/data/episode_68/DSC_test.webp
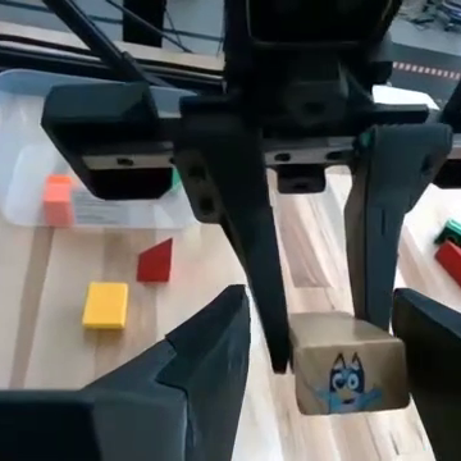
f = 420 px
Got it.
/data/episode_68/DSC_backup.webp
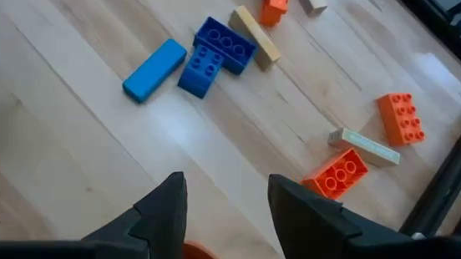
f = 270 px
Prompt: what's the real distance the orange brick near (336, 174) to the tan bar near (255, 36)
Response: about 17.4 centimetres

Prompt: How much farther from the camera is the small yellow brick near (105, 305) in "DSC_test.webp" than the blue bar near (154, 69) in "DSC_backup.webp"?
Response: 4.7 centimetres

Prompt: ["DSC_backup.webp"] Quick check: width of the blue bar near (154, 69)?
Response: about 2.7 centimetres

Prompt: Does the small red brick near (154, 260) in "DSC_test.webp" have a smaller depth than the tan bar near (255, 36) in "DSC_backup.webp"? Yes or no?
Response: no

